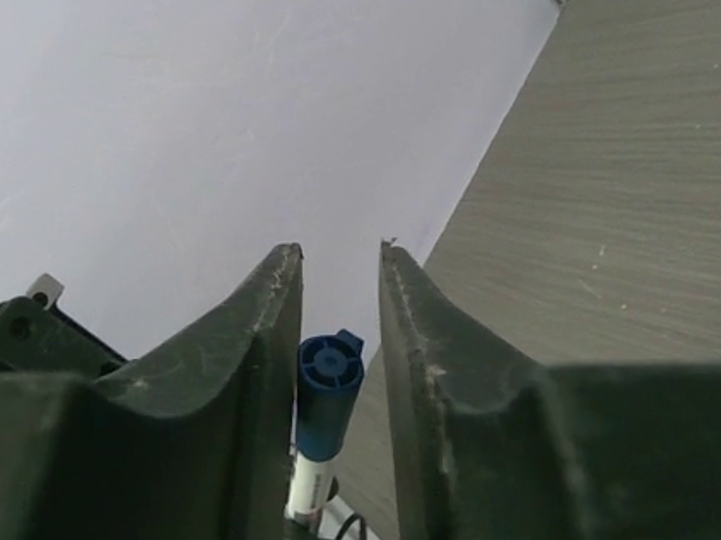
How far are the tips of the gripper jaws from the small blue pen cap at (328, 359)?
23mm
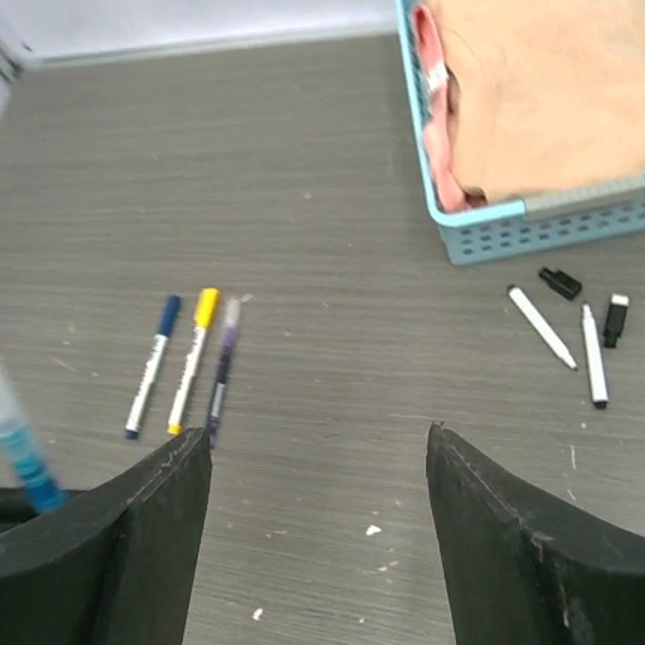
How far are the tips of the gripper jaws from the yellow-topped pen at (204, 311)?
412mm
